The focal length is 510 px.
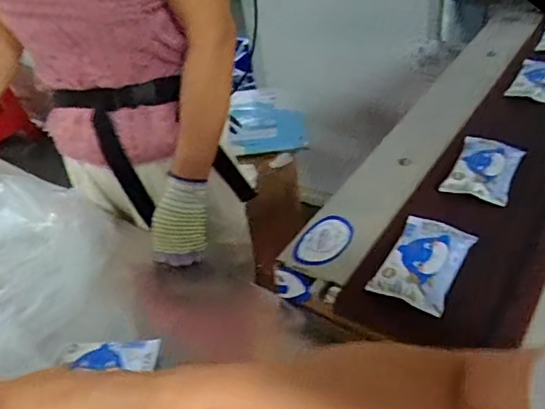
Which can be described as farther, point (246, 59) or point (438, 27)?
point (246, 59)

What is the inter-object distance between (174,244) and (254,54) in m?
1.51

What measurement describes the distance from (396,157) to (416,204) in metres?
0.14

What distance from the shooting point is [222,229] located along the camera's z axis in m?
0.87

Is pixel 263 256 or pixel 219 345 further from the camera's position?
pixel 263 256

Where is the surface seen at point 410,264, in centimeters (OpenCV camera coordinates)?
(16.5, 7.3, 60.9)

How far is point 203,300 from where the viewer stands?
867 millimetres

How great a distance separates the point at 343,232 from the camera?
0.69 m

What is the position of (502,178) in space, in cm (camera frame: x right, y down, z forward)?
(32.7, -3.8, 72.3)

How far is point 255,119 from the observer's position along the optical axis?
145.8cm

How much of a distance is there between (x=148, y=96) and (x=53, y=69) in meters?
0.14

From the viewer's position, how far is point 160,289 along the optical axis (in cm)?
83.0

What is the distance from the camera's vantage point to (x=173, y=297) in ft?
2.77

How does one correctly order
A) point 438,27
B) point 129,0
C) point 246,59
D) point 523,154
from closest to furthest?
point 129,0, point 523,154, point 438,27, point 246,59

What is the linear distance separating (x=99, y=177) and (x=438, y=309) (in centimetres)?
58.4

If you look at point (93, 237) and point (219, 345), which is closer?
point (93, 237)

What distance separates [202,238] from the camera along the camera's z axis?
0.79 metres

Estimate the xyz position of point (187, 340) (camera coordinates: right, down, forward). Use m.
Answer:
(-0.146, 0.232, 0.867)

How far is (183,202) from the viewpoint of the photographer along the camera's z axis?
75.8cm

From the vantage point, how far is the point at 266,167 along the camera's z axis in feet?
4.29

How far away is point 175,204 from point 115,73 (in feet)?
0.69

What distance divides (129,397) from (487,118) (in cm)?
75.7

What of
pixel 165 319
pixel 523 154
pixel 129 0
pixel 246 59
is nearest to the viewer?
pixel 129 0
